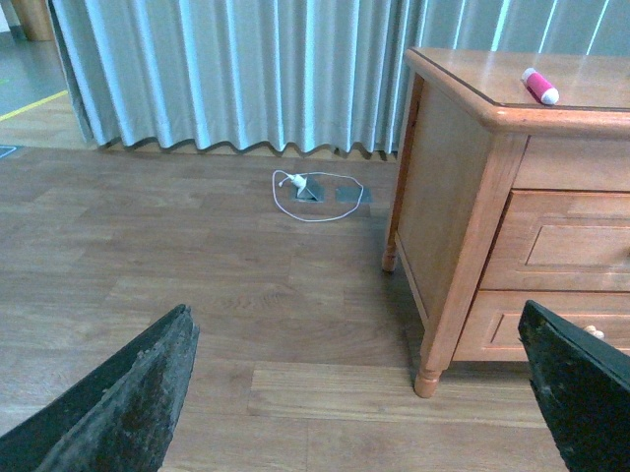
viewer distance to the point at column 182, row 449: 60 centimeters
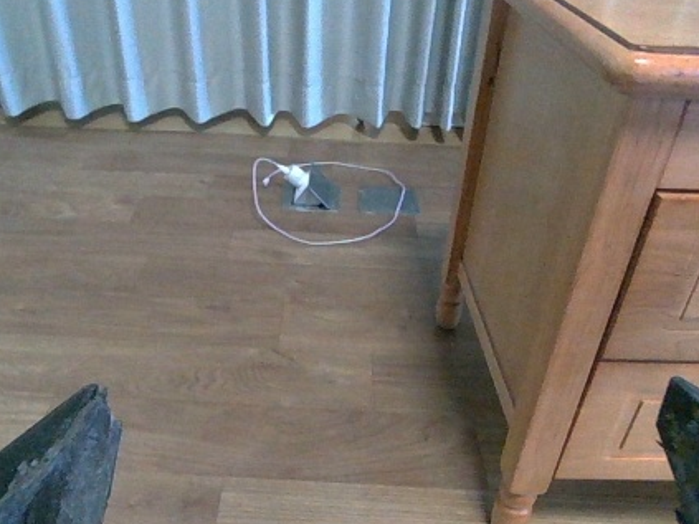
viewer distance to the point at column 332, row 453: 79 centimeters
